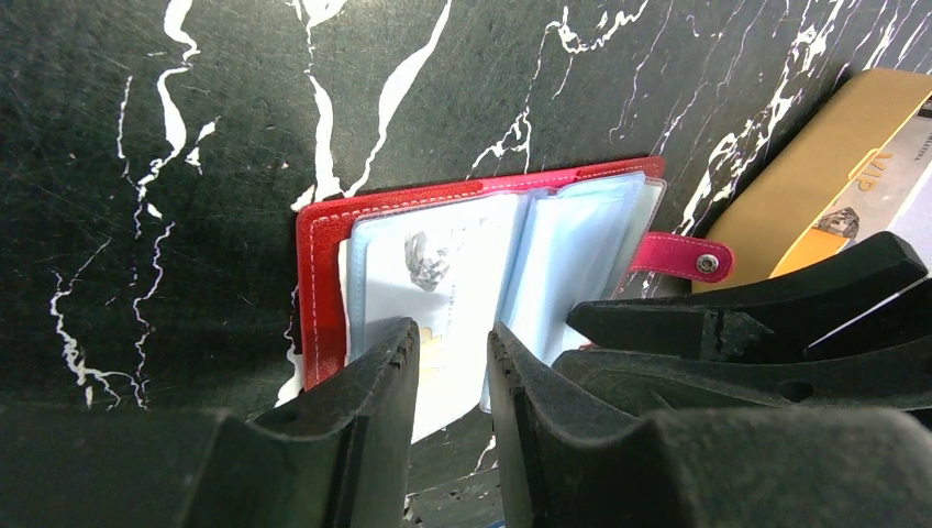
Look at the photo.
Operator: Estimate the distance from the fingertips to the red card holder at pixel (328, 217). In millimetres, please. Just the number.
Robot: 52
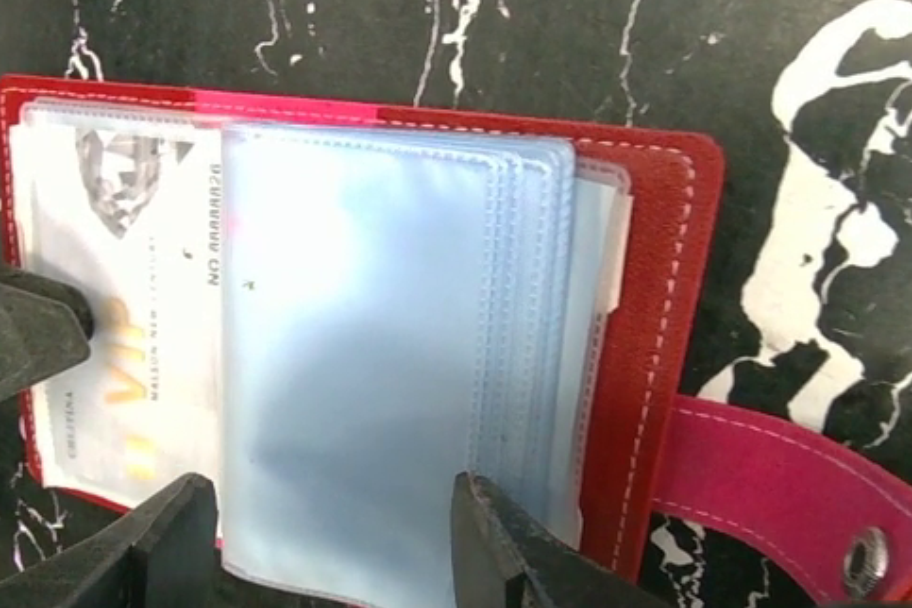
Operator: Estimate the distance from the fingertips to the red wallet at pixel (720, 465). In millimetres, please. Just the number.
Robot: 67
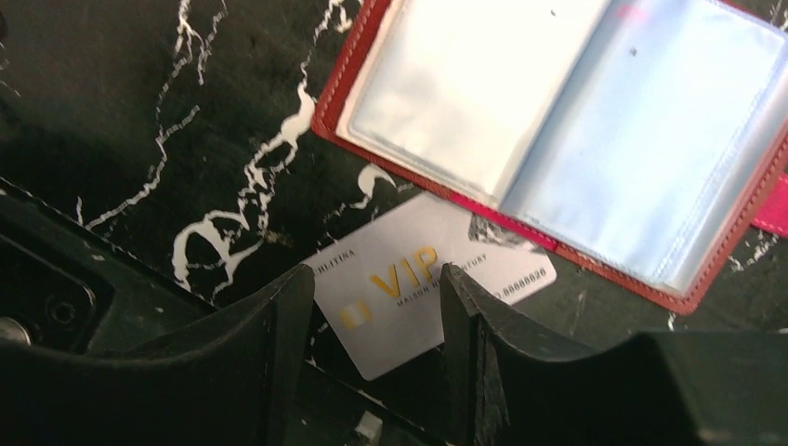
Operator: Estimate the distance from the fingertips to the card holder at pixel (619, 158). In millimetres, please. Just the number.
Robot: 95
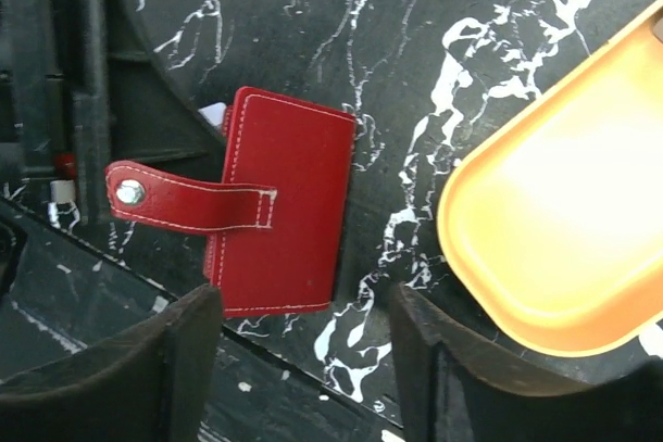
Operator: Estimate the distance from the fingertips to the orange tray at pixel (615, 200). In millimetres, please. Just the number.
Robot: 170
